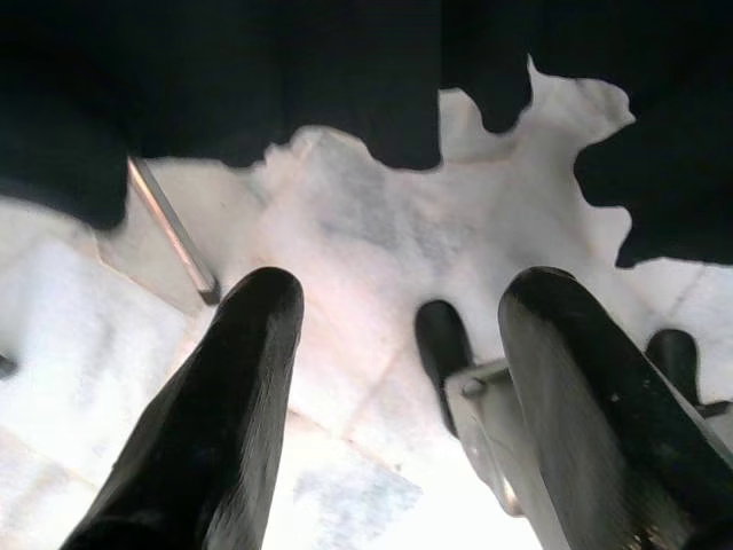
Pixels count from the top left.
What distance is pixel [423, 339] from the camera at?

Approximately 61.0 cm.

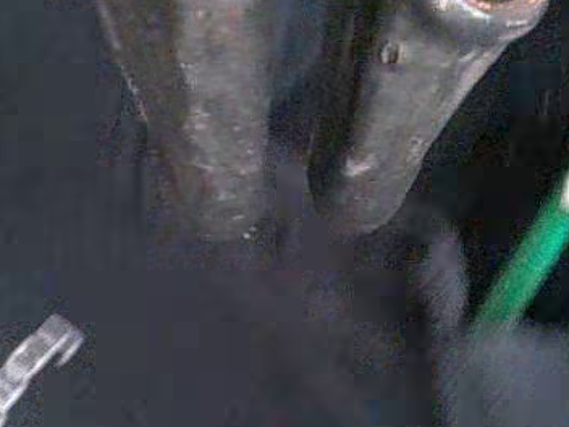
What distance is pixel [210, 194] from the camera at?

Approximately 8.4 cm.

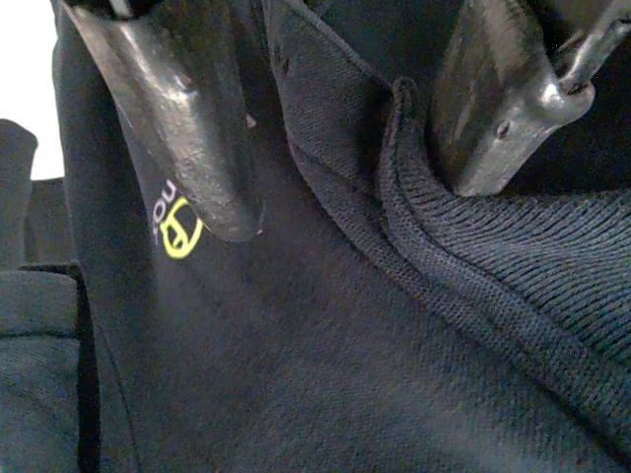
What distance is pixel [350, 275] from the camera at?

Approximately 10.7 cm.

